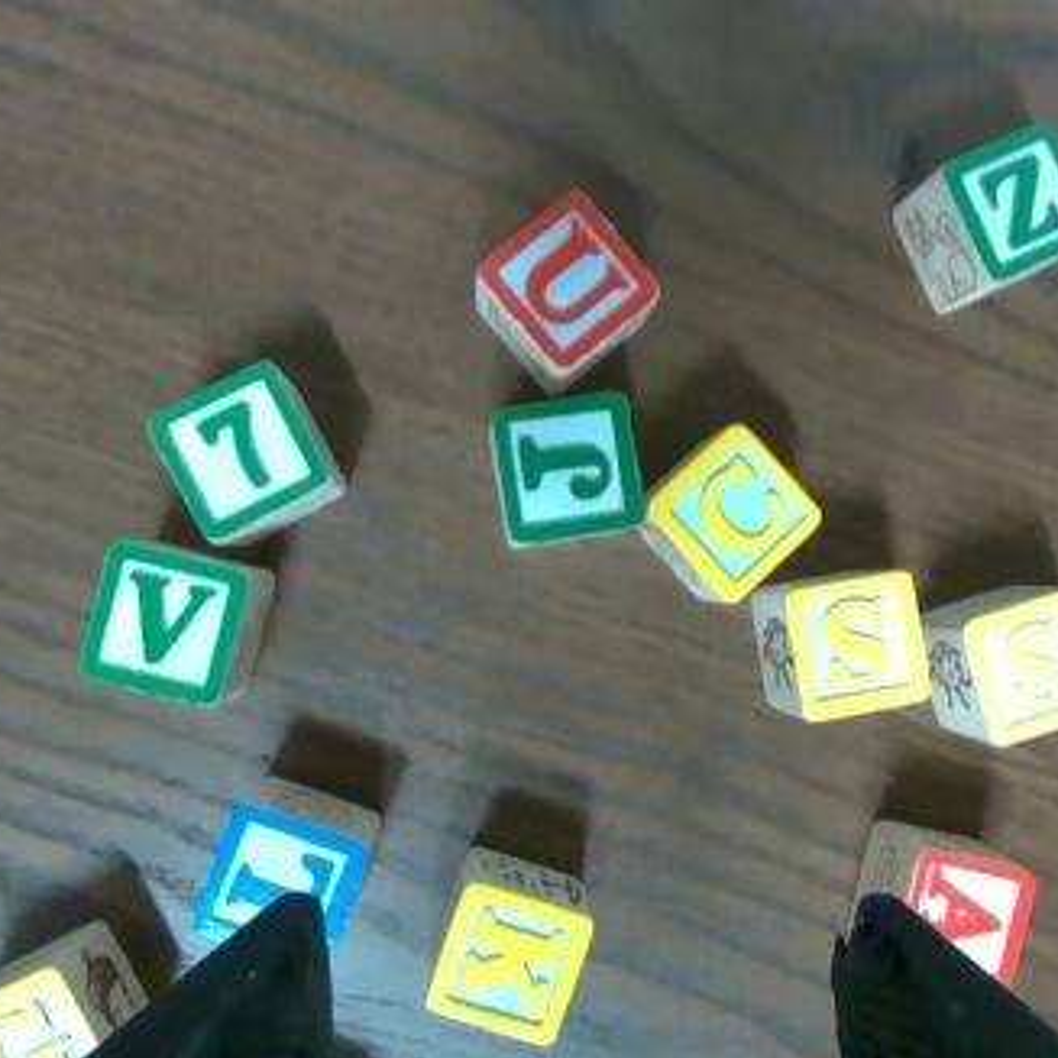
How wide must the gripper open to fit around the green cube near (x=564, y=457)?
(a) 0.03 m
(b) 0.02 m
a

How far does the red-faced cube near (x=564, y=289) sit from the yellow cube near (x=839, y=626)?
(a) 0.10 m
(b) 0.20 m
a

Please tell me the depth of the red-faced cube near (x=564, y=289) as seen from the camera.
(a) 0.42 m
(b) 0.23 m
b

